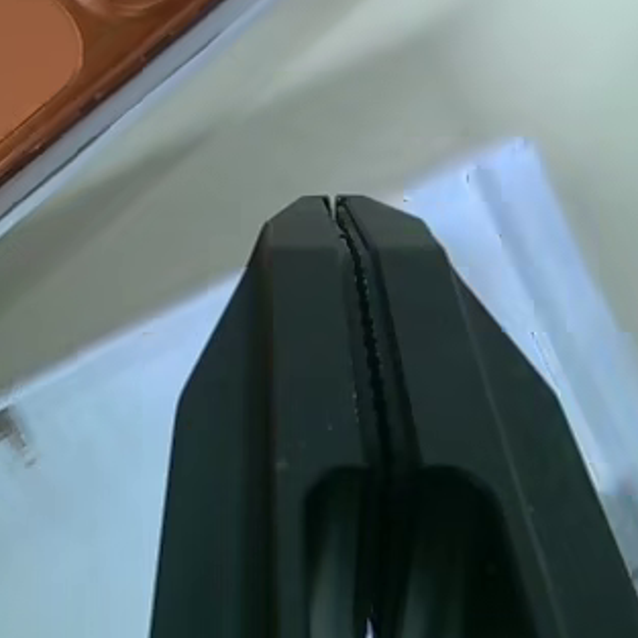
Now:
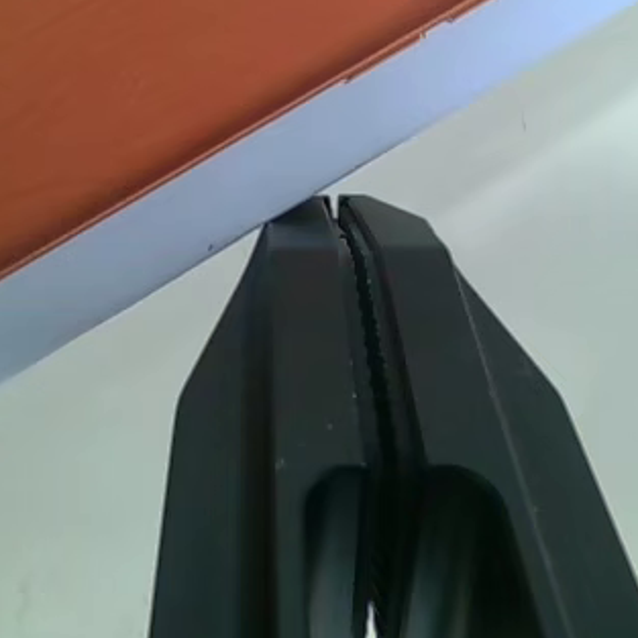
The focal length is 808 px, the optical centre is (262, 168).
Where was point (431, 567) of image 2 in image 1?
on the gripper
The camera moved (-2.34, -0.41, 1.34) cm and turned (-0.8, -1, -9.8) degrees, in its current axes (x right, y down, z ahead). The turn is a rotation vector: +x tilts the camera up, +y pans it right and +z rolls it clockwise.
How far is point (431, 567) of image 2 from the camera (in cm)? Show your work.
Same point in image 1: it moves with the camera, so can't triangulate
Depth ≈ 6.2 cm
